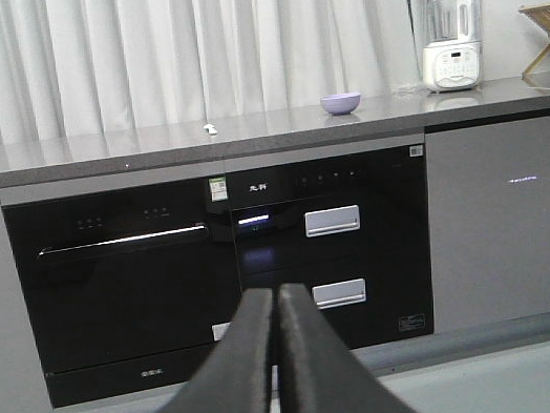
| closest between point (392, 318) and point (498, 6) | point (392, 318) |
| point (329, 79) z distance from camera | 205 centimetres |
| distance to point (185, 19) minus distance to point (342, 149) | 44 centimetres |
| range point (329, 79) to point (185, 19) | 60 centimetres |
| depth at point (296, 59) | 203 centimetres |
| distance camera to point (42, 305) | 144 centimetres |
